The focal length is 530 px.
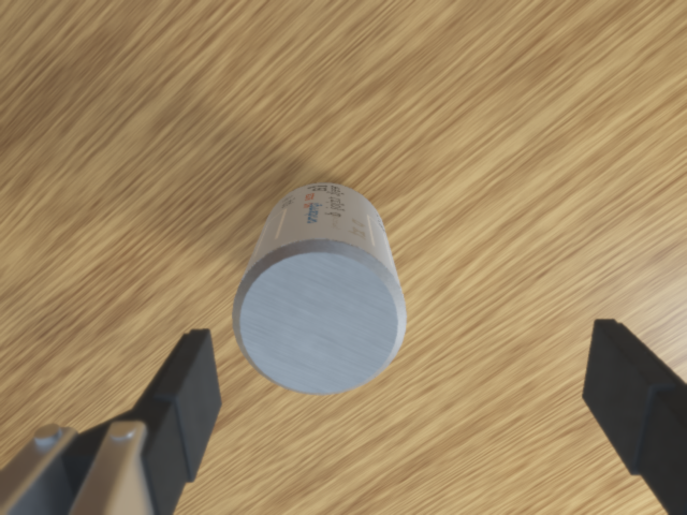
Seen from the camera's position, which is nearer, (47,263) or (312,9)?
(312,9)

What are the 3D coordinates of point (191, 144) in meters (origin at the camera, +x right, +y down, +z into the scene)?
(-0.087, -0.065, 0.302)

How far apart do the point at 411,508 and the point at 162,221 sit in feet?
0.91

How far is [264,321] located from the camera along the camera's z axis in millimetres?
220

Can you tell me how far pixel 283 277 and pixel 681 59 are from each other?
25.0 cm

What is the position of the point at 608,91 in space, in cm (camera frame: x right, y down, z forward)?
(14.7, -9.2, 29.4)

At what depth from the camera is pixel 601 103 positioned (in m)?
0.30

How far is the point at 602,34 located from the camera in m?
0.28

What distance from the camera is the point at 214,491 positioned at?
39.3cm

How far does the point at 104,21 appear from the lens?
0.914 feet

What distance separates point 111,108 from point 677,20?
1.019ft

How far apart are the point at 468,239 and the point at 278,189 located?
119mm

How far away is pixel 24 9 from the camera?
276 millimetres

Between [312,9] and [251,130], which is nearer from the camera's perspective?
[312,9]

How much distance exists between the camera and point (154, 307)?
33.8 cm

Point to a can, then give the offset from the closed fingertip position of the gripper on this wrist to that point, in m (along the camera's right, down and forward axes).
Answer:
(320, 294), offset (-0.025, -0.014, 0.070)

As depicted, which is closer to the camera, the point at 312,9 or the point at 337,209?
the point at 337,209

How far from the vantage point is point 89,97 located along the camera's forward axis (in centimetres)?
29.2
